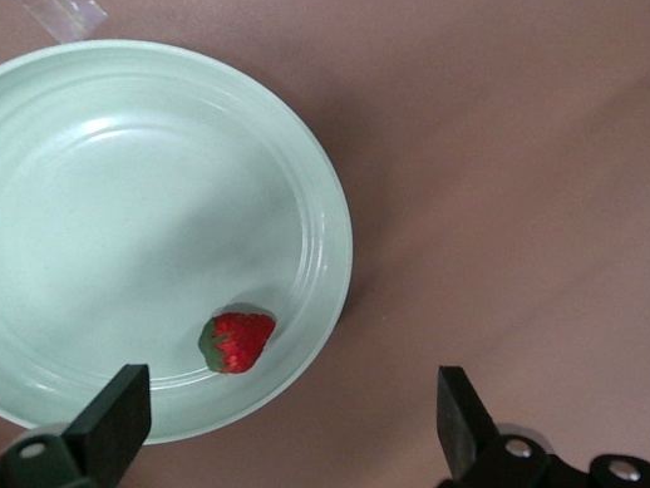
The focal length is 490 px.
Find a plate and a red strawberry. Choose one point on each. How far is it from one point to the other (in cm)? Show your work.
Plate: pixel (123, 192), depth ~ 23.0 cm
Red strawberry: pixel (231, 343), depth ~ 24.0 cm
Offset in the image plane ~ 8.9 cm
Depth offset = 24.0 - 23.0 = 1.0 cm
Straight-line distance = sqrt(offset in the image plane**2 + depth offset**2) = sqrt(8.9**2 + 1.0**2) = 9.0 cm
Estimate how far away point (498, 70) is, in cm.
25.4
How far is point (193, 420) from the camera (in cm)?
25.8
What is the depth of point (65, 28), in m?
0.209
